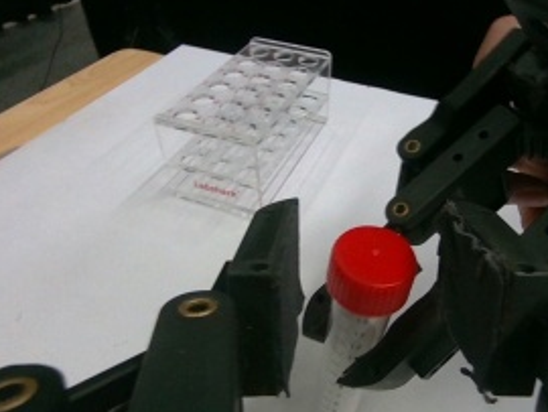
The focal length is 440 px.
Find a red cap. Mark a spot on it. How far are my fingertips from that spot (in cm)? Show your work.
Where the fingertips would meet: at (368, 251), depth ≈ 11.4 cm
Red cap: at (374, 264), depth ≈ 11.1 cm
Ahead = object depth - fingertip depth = 11.1 - 11.4 = -0.3 cm
Right of the fingertips ≈ 0.1 cm
Down from the fingertips ≈ 0.3 cm
Total distance = √(ahead² + right² + down²) = √((-0.3)² + 0.1² + 0.3²) = 0.4 cm
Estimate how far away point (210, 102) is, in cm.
33.4
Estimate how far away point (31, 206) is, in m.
0.343
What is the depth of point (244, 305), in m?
0.077
